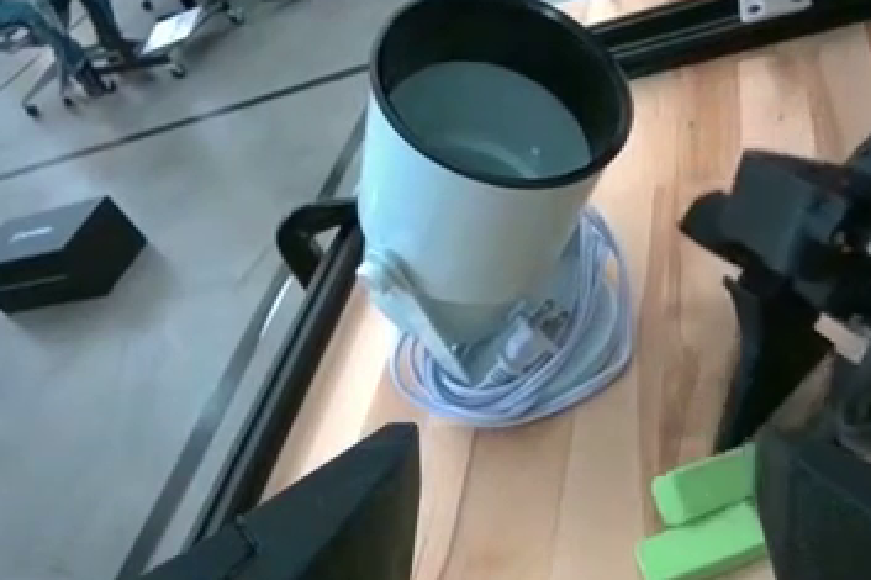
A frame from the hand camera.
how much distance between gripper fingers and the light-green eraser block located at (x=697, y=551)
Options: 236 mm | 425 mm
236 mm
